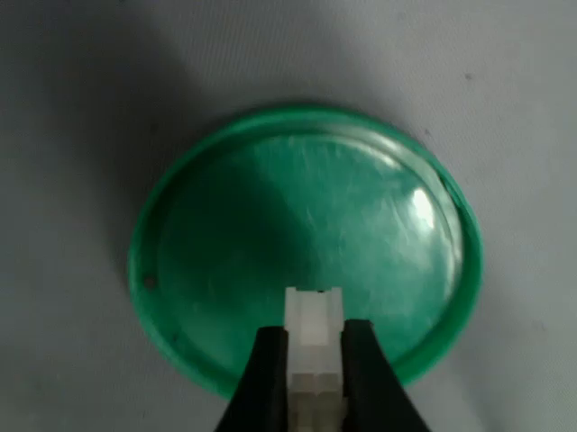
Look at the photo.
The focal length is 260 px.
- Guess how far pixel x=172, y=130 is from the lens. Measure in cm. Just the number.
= 11.7
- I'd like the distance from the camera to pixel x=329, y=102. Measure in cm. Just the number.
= 11.9
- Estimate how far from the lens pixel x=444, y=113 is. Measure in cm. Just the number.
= 12.0
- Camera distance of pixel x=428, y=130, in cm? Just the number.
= 12.0
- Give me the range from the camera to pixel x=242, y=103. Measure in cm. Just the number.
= 11.8
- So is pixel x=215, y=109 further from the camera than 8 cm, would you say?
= Yes
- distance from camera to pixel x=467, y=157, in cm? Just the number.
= 12.1
